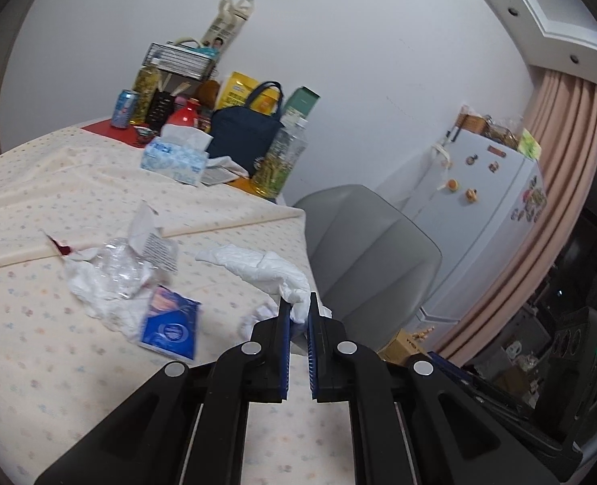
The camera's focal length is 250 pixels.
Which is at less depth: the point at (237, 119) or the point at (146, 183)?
point at (146, 183)
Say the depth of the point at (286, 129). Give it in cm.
59.7
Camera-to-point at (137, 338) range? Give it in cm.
17.4
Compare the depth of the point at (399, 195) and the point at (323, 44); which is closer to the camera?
point at (323, 44)
